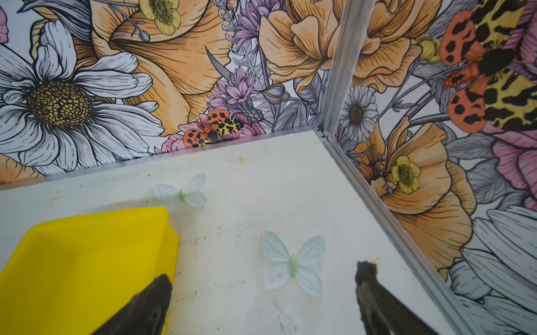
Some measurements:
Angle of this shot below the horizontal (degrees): 45
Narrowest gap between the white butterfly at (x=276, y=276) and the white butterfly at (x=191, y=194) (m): 0.128
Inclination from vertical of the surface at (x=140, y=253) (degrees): 85
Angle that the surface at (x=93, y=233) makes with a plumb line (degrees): 1
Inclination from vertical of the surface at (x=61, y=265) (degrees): 1
